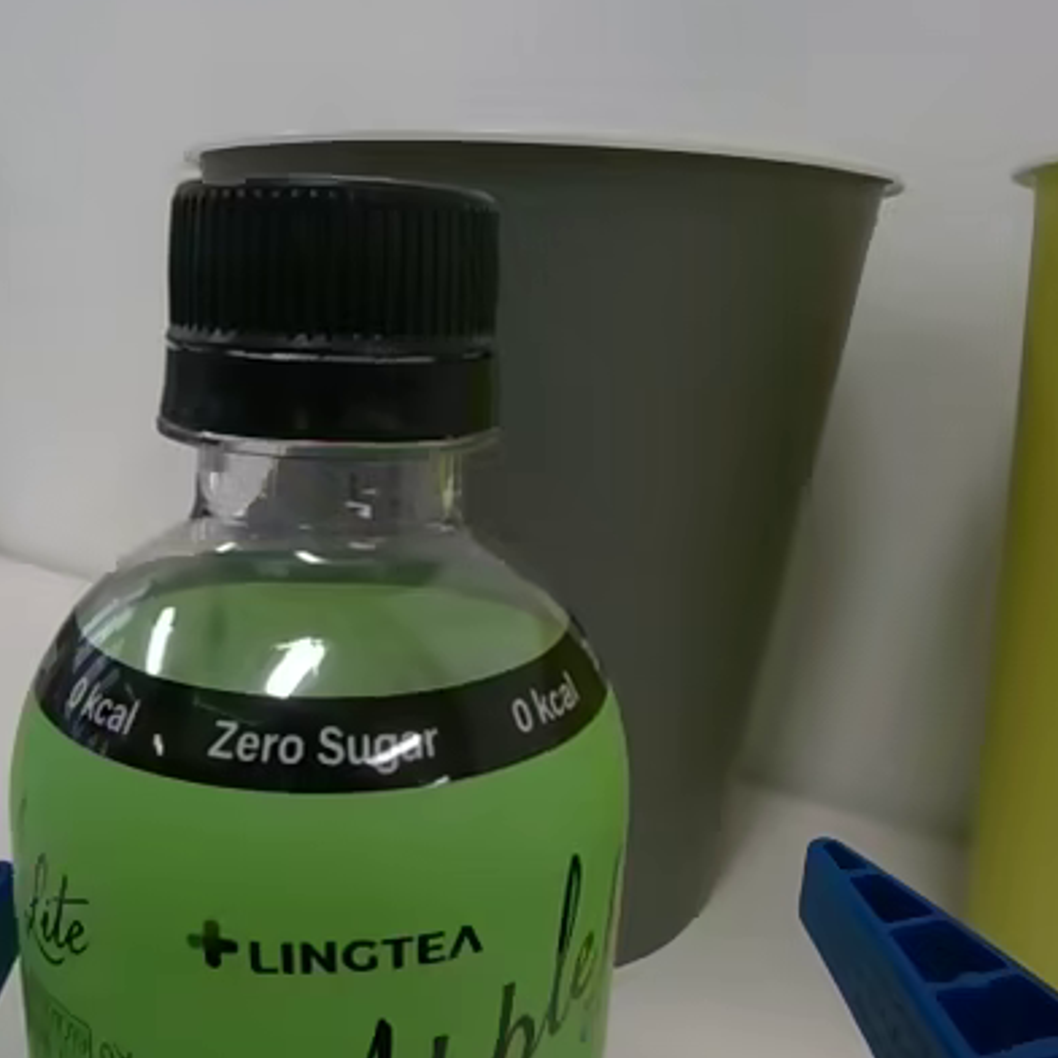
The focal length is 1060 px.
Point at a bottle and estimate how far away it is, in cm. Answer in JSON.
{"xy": [325, 924], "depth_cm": 8.2}
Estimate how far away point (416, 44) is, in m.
0.43
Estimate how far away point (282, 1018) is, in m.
0.08
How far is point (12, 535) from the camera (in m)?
0.69
